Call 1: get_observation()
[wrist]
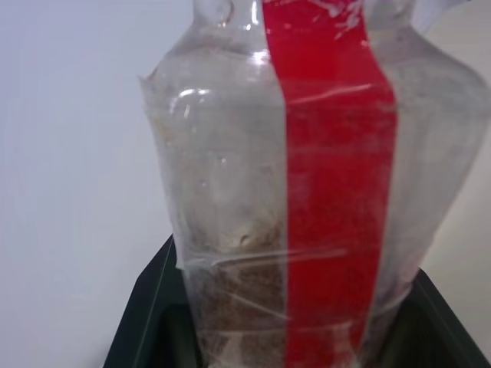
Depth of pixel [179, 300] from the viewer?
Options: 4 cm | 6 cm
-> 6 cm
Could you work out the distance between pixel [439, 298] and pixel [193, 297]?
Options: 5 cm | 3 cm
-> 5 cm
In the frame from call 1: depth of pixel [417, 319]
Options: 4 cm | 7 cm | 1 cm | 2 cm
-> 7 cm
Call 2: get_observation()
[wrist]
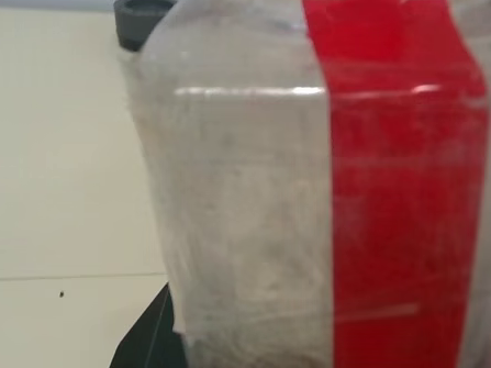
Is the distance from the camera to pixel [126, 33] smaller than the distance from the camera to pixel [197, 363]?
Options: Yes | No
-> No
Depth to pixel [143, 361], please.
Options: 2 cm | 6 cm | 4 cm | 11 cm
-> 6 cm
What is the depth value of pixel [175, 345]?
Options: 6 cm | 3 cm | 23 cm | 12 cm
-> 6 cm
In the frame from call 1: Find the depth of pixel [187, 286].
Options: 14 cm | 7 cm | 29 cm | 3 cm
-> 7 cm
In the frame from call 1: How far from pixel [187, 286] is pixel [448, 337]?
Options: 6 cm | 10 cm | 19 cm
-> 6 cm
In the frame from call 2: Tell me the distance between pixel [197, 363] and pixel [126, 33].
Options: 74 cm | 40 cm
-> 40 cm
